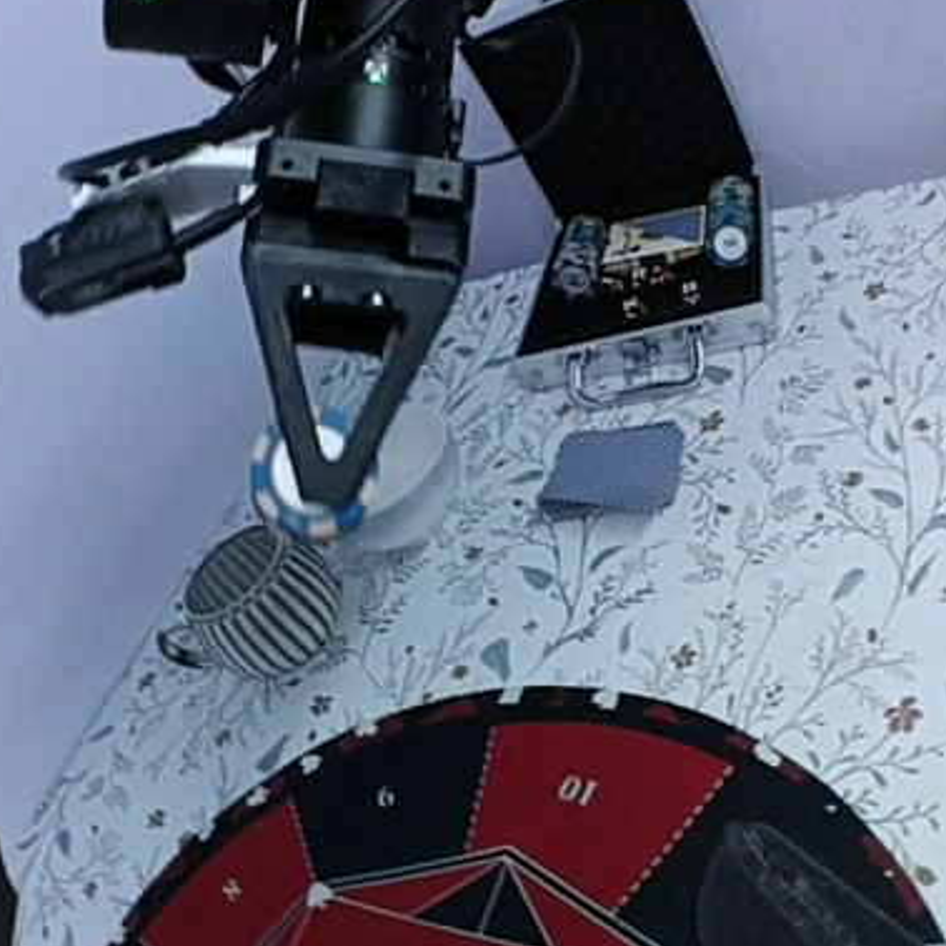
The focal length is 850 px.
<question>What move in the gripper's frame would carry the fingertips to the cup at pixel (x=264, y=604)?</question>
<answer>Left by 0.059m, then down by 0.228m, then forward by 0.378m</answer>
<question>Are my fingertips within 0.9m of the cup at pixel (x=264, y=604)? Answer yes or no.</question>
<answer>Yes</answer>
